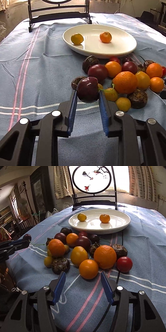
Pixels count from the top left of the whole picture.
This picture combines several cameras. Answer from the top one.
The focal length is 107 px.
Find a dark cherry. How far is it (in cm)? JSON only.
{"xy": [87, 89], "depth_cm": 11.0}
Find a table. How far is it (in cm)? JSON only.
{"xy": [19, 75], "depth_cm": 22.7}
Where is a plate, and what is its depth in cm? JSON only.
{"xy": [123, 53], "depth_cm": 26.6}
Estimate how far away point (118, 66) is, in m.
0.23
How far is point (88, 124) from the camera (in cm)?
14.9
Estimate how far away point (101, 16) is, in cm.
76.0
